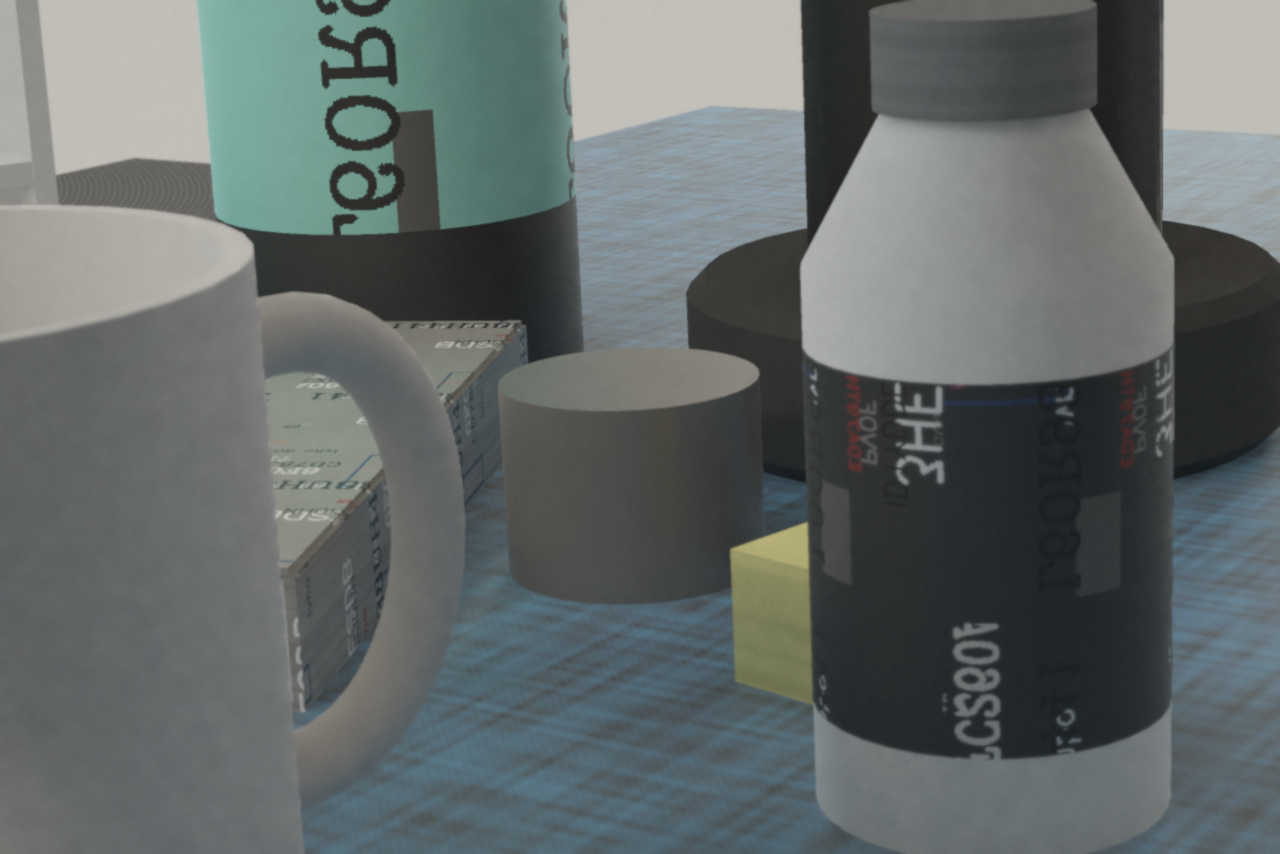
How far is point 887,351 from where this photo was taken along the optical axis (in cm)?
34.6

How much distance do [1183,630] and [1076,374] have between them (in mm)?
115

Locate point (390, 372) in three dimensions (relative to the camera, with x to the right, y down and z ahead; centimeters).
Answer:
(-3.1, -0.7, 33.6)

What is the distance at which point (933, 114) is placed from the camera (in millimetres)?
346

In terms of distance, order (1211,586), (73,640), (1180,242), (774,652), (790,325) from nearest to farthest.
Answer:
(73,640), (774,652), (1211,586), (790,325), (1180,242)

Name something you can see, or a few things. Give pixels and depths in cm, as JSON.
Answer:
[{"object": "cylinder", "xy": [630, 473], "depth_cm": 46.5}]

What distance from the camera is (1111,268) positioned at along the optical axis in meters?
0.34

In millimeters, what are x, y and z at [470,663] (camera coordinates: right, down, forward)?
(-28, 40, 446)

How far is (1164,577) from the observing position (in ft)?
1.19

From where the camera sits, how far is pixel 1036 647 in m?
0.35

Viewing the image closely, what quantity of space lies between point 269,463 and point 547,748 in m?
0.12

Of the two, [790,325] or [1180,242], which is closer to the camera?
[790,325]

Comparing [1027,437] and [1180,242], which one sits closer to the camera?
[1027,437]

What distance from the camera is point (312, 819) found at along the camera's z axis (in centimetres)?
38.4

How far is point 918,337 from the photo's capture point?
0.34 m

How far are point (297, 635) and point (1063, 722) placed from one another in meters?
0.13

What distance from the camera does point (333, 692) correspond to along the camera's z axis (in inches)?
17.13

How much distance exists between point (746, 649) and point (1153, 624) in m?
0.09
